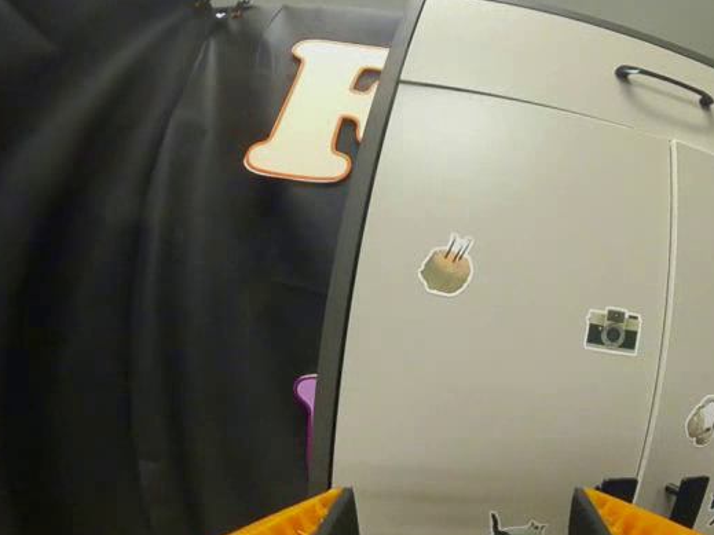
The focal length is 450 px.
Operator: In this image, which is closer: pixel column 271, row 168 or pixel column 706, row 167?
A) pixel column 271, row 168 B) pixel column 706, row 167
Robot: B
Operator: Does pixel column 134, row 134 sit beyond the 120 centimeters mark from the camera?
A) Yes B) No
Robot: B
Operator: Tell me the distance from the camera to pixel column 275, row 526.
A) 5.8 centimeters B) 2.9 centimeters C) 11.3 centimeters
Robot: C
Operator: Distance of pixel column 482, row 190 from the lens?
A) 17.2 centimeters B) 4.0 centimeters C) 35.5 centimeters D) 8.3 centimeters
Robot: C
Operator: How far does pixel column 127, row 173 sit from pixel column 482, row 190?
A) 87.4 centimeters B) 59.9 centimeters
Robot: B
Operator: How much distance lies between pixel column 706, row 167 and pixel column 581, row 187, point to point?
A) 27.6 centimeters B) 16.6 centimeters C) 46.0 centimeters D) 10.0 centimeters
Robot: B
Operator: What's the camera depth reading for pixel column 581, row 187?
A) 20.3 centimeters B) 59.8 centimeters C) 34.8 centimeters D) 11.8 centimeters
Robot: C
Operator: What is the distance between the camera and pixel column 127, row 173?
A) 135.8 centimeters B) 66.3 centimeters
Robot: B
